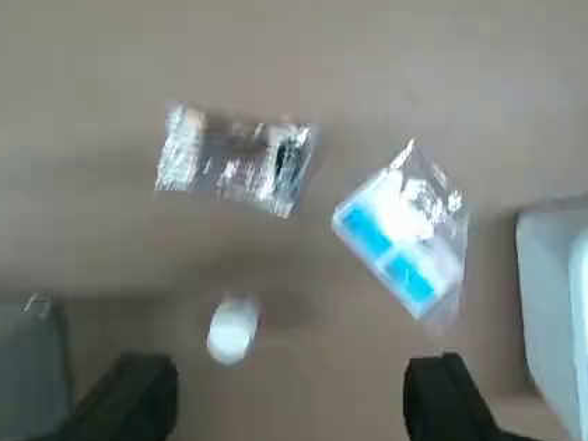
Compute the depth of the blue packet at 403,231 in camera coordinates.
1: 153.7 cm
2: 42.8 cm
3: 81.1 cm
=> 2
what's the real distance the blue packet at 403,231 to the swab packet at 235,158
1: 20.5 cm
2: 10.3 cm
3: 14.5 cm
=> 3
Tell me how far into the scene the small white medicine bottle at 233,326 sits, measured from the camera.
1: 17.8 cm
2: 37.9 cm
=> 2
Estimate how far from the lens the swab packet at 235,158 is.
1: 43.0 cm
2: 65.8 cm
3: 100.7 cm
=> 1
How far is point 433,27 to point 415,147?
1: 9.2 cm
2: 4.5 cm
=> 1
Quick sanity check: point 149,102 more than 89 cm out from the camera?
1: No
2: Yes
=> 1
